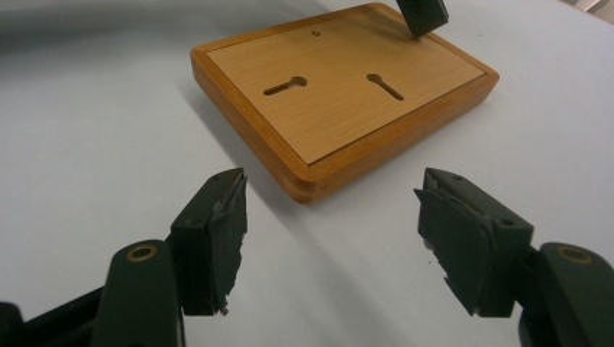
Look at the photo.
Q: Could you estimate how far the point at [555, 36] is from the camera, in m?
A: Looks like 0.288m.
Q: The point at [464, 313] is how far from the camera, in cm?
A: Roughly 14.4cm from the viewpoint.
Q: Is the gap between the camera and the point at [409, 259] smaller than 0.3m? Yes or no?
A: yes
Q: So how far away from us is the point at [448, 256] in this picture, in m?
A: Somewhere near 0.081m.
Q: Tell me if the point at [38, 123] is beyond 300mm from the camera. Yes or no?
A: no
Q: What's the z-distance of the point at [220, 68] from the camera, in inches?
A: Estimated at 7.7in.
